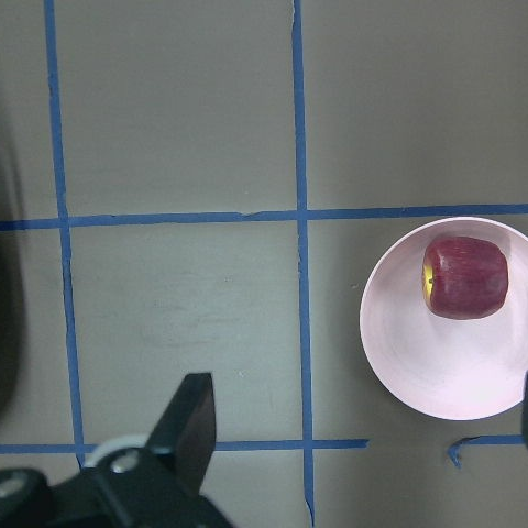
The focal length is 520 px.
If you faced the camera, which of your ears, left or right, would be farther from the bowl at (x=454, y=369)? Return JSON. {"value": "right"}
With the camera turning leftward, would whatever is at the centre of the current view leave the shot earlier or later than the bowl at (x=454, y=369)? Return JSON. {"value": "later"}
